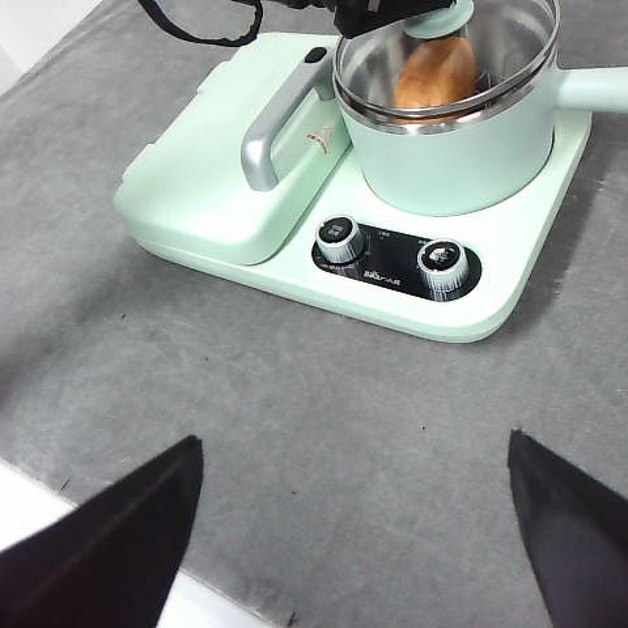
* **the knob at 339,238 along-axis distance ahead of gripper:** 0.321 meters
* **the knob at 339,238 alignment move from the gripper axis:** 0.011 meters to the left, 0.035 meters down
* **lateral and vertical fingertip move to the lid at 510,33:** 0.112 meters to the right, 0.105 meters up
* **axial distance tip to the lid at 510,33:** 0.366 meters
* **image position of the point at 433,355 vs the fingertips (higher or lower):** higher
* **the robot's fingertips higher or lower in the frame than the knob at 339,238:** lower
